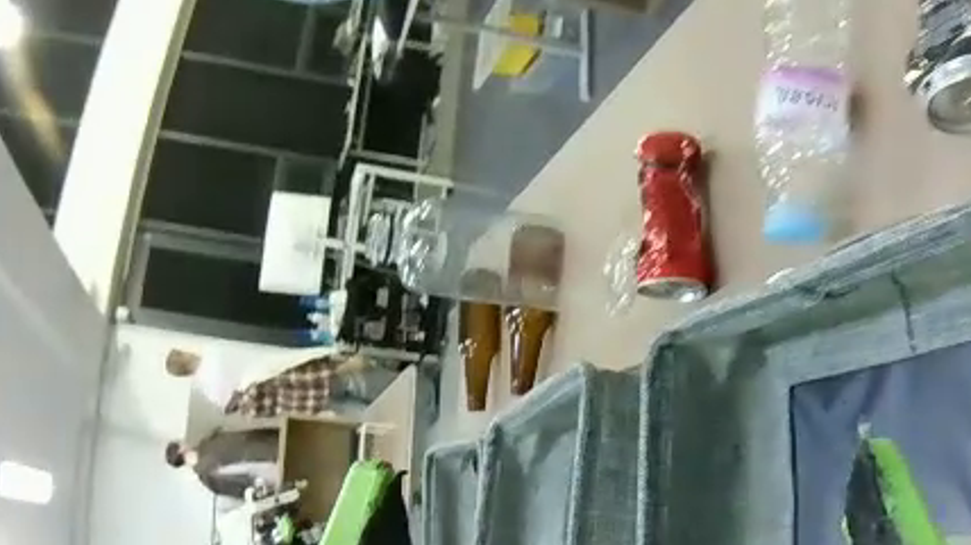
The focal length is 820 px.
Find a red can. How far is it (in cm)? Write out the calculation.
Location: (674, 255)
Edge pixels: (674, 132), (674, 298)
Apparent span = 298 - 132 = 166 px
True span: about 12.2 cm
Depth = focal length * true span / apparent span = 820 * 12.2 / 166 = 60.3 cm
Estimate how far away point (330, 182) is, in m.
5.452
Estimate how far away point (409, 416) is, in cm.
247.9
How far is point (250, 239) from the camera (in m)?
5.279
